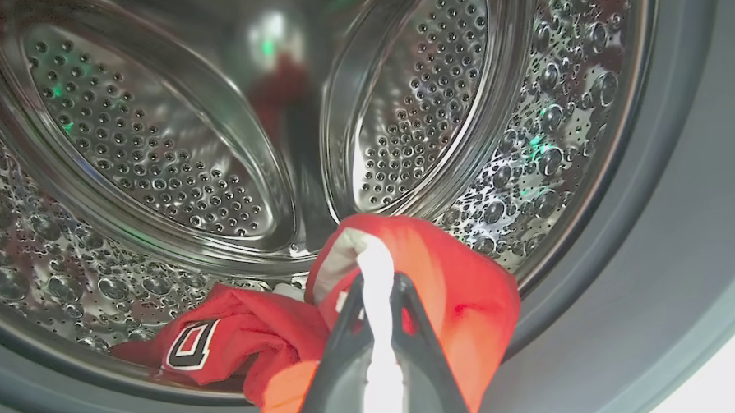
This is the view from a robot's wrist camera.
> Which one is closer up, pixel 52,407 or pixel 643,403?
Pixel 643,403
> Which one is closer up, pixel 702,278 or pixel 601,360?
Pixel 702,278
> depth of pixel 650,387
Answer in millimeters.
126 mm
